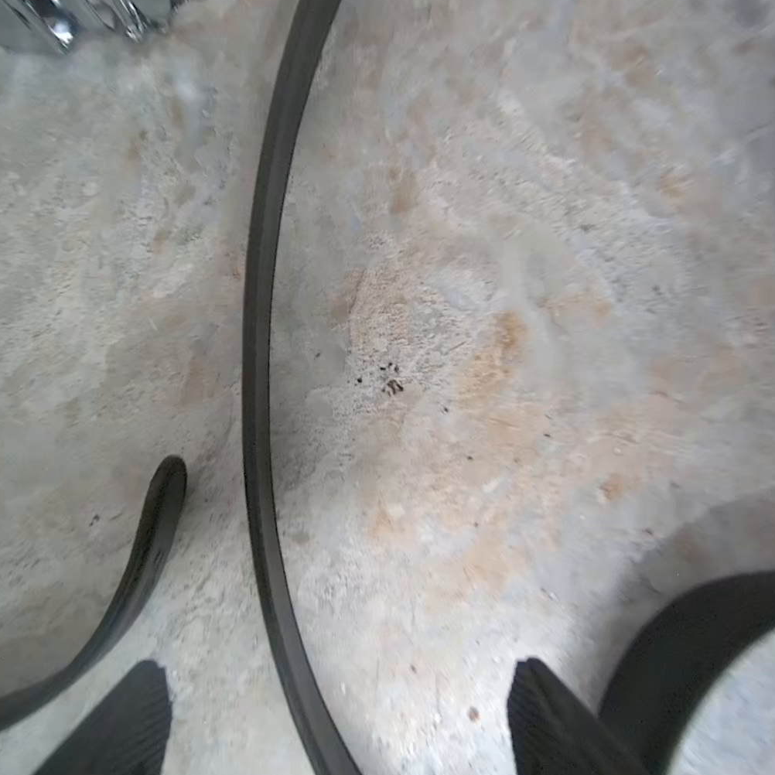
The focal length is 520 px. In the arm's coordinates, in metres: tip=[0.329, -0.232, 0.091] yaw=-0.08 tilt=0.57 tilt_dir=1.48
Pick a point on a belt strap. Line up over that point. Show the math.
Belt strap: at (261, 296)
Where the gripper would land: (346, 565)
Error right in the picture ≈ -0.028 m
Error up in the picture ≈ 0.082 m
Picture right, in the arm's axes = (cos(yaw), sin(yaw)) = (cos(-0.08), sin(-0.08)) = (0.997, -0.080)
Picture up, in the arm's axes = (-sin(yaw), cos(yaw)) = (0.080, 0.997)
Move = error right × picture right + error up × picture up = -0.028 × (0.997, -0.080) + 0.082 × (0.080, 0.997) = (-0.021, 0.084) m
New position = tip + move = (0.329, -0.232) + (-0.021, 0.084) = (0.308, -0.148) m
Distance to move = √((-0.021)² + 0.084²) = 0.087 m
Lined up to begin with (within 0.02 m)? 0.087 ≥ 0.02, so no
